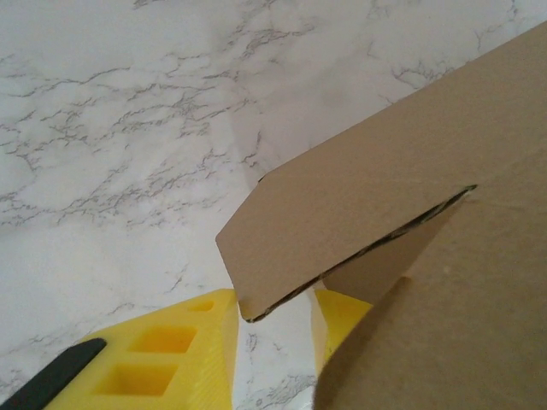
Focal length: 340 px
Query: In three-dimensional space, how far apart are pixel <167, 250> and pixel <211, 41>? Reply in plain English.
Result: Close to 16.6 centimeters.
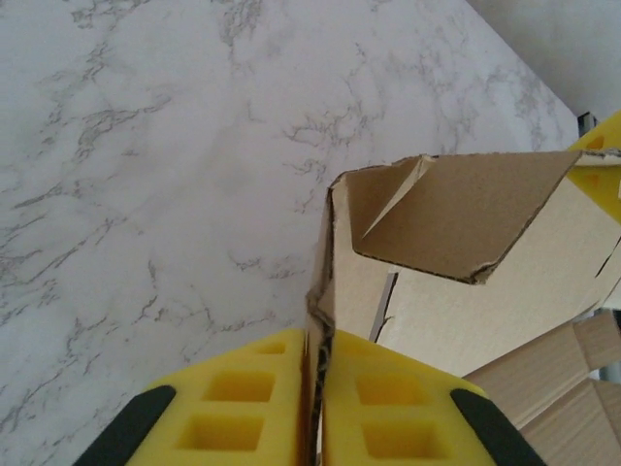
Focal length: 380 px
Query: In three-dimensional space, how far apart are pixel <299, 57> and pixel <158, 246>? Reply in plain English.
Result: Close to 19.1 centimeters.
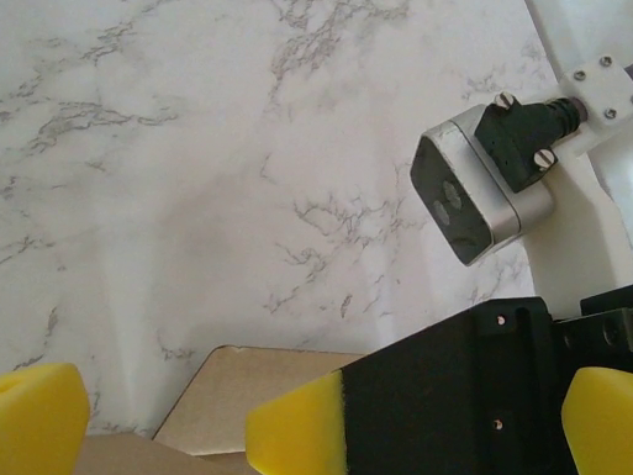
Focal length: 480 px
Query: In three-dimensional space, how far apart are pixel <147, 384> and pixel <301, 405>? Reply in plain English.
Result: Close to 10.3 centimeters.
